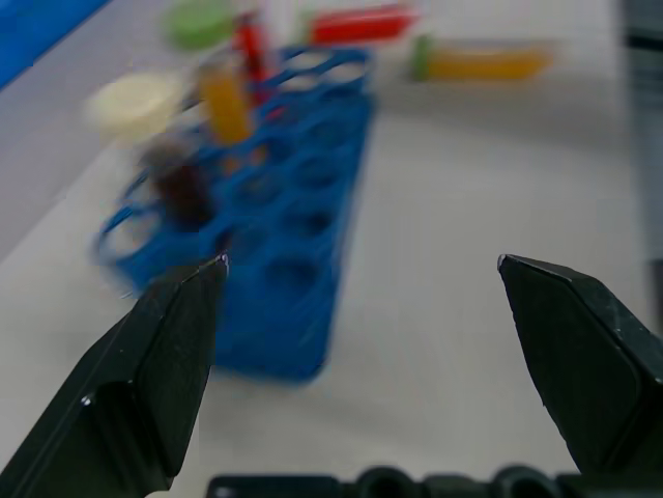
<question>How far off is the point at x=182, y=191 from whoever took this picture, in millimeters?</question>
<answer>about 200 millimeters</answer>
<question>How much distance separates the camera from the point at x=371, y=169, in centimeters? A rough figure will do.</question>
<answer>about 29 centimeters</answer>
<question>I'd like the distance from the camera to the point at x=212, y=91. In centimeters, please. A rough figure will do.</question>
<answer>about 23 centimeters</answer>
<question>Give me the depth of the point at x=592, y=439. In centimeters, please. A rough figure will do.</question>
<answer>about 7 centimeters</answer>
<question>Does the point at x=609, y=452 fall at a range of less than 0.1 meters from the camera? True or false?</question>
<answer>true</answer>
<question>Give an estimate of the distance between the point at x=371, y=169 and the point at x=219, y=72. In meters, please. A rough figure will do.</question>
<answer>about 0.12 meters</answer>
